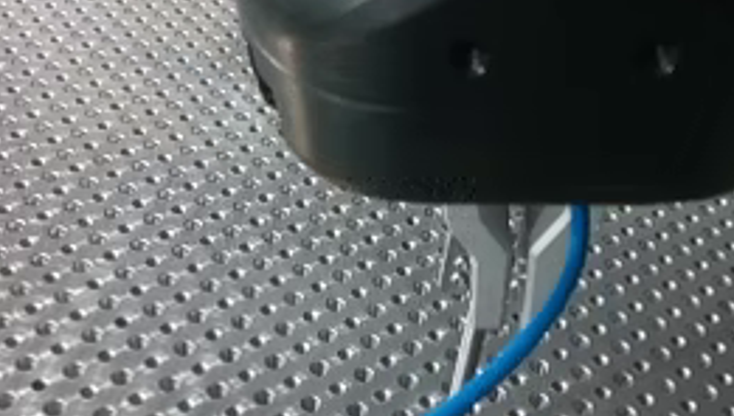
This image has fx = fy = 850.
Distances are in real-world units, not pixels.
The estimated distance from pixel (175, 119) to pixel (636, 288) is 0.279 metres.
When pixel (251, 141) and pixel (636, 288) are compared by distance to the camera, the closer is pixel (636, 288).
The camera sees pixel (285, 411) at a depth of 0.362 metres.
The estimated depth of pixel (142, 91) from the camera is 0.535 metres.
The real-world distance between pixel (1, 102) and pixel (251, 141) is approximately 0.141 metres.
